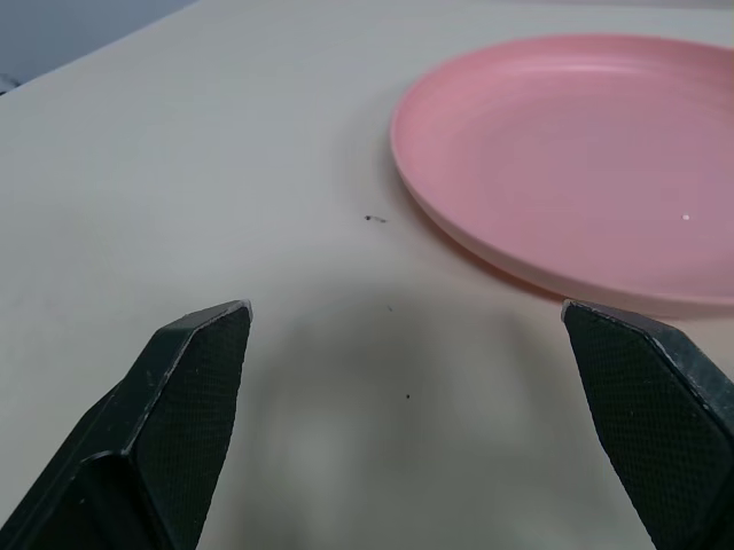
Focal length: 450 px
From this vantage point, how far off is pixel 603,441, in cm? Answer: 8.7 centimeters
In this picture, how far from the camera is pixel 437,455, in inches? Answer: 4.6 inches
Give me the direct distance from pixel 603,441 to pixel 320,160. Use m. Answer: 0.171 meters
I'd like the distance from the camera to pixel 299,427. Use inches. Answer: 4.9 inches
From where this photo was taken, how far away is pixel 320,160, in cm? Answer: 21.8 centimeters
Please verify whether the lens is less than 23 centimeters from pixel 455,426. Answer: yes
